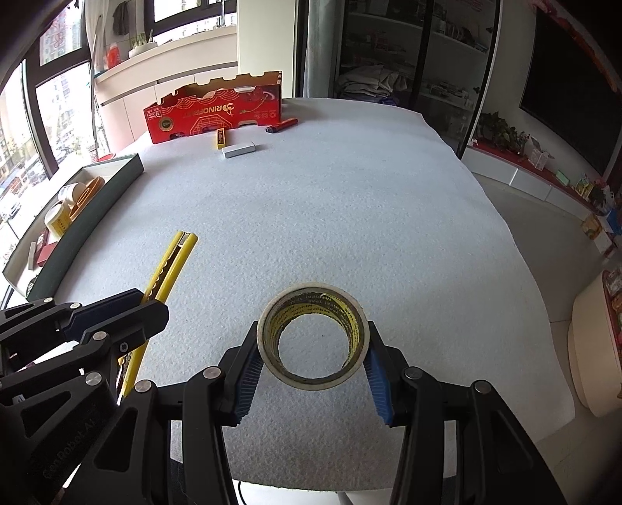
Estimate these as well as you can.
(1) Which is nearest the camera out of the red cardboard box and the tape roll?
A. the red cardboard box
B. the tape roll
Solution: B
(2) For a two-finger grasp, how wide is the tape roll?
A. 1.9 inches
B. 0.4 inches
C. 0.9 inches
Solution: A
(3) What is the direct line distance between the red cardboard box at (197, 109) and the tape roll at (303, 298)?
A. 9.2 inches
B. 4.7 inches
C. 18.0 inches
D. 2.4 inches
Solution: C
